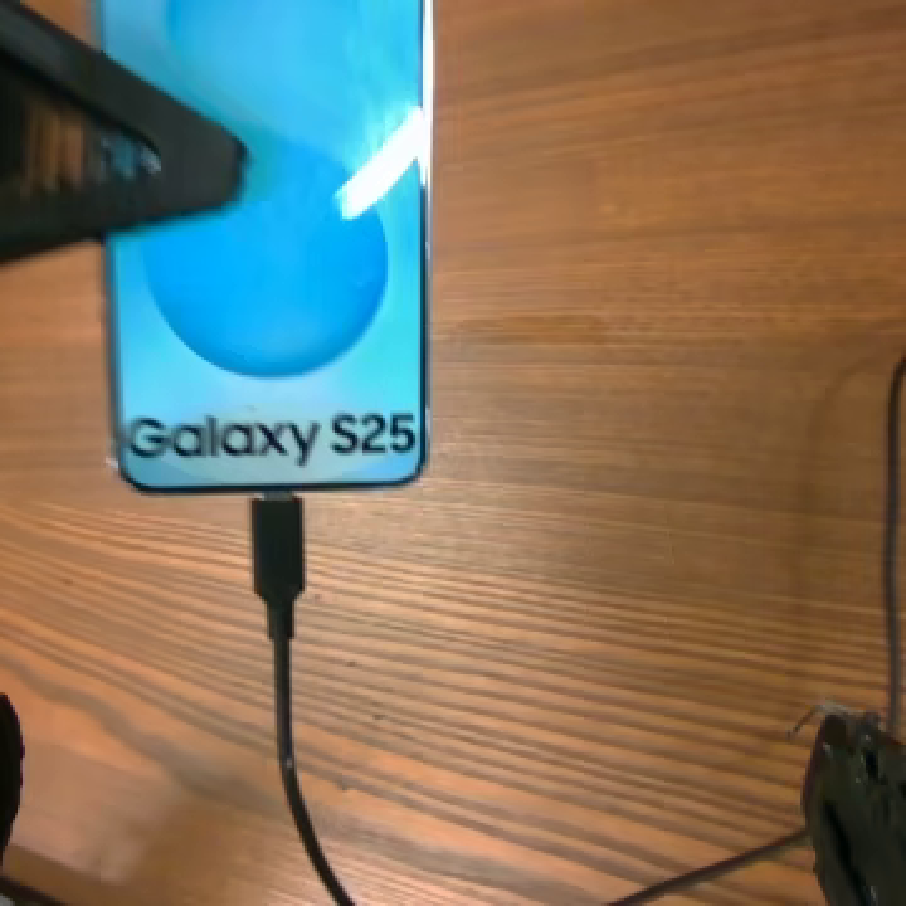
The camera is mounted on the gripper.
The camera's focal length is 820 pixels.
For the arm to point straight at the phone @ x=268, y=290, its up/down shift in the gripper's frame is 3.0 centimeters up.
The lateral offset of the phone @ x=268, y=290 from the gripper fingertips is 3.2 centimeters to the left.
